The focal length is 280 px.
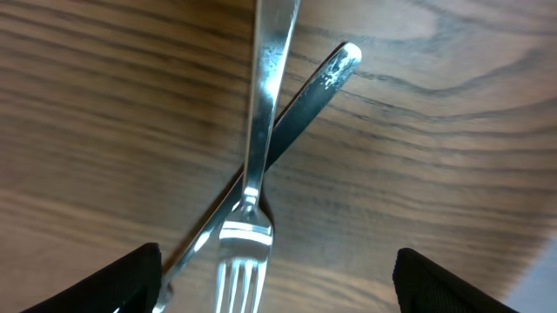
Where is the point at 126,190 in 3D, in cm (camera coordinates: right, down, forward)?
(-7.2, 1.6, 13.2)

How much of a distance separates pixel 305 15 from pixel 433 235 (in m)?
0.114

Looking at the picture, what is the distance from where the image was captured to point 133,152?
0.406 feet

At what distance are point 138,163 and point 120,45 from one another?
0.161 feet

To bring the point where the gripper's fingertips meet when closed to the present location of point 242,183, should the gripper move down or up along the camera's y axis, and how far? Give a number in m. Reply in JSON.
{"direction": "up", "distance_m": 0.022}

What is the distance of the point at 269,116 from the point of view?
0.113 m

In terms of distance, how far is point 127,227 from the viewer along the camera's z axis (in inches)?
5.52

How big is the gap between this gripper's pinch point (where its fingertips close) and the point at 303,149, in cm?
4.6

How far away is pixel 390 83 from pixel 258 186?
0.068 metres

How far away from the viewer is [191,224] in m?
0.138

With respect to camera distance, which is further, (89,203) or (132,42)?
(89,203)

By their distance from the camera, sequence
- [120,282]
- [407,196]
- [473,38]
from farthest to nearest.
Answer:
[407,196]
[473,38]
[120,282]

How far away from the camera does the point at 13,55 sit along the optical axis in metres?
0.109

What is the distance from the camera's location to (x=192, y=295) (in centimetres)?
15.7

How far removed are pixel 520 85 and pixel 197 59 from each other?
12.2cm

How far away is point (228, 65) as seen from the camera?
10.7 cm

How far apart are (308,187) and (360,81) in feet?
0.164

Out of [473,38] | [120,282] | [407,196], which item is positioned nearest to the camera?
[120,282]

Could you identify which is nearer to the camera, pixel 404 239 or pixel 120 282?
pixel 120 282

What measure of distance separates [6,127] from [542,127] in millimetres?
223

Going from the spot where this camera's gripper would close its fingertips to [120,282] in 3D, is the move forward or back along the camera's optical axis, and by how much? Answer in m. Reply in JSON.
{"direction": "back", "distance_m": 0.024}

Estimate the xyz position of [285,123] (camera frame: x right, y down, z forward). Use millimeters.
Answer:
(2, -14, 115)

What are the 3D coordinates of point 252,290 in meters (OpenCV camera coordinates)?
(-0.015, 0.072, 0.152)

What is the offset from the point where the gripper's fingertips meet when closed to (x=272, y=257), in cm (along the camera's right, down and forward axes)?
(-0.3, 1.7, 4.9)

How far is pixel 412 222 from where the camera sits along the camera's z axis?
0.432ft

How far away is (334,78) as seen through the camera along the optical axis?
4.23 inches

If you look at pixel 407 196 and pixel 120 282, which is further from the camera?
pixel 407 196
